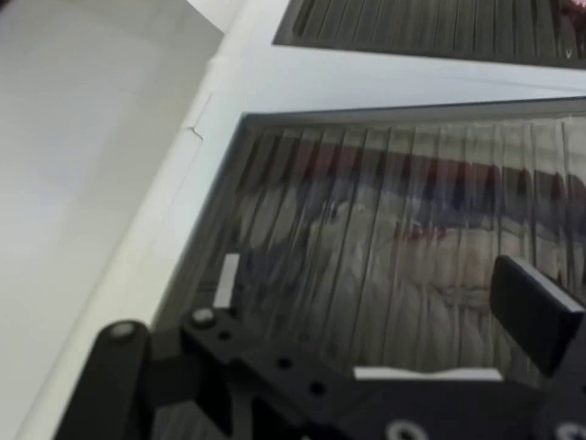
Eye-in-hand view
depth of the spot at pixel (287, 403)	8.3 centimeters
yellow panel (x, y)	Not visible
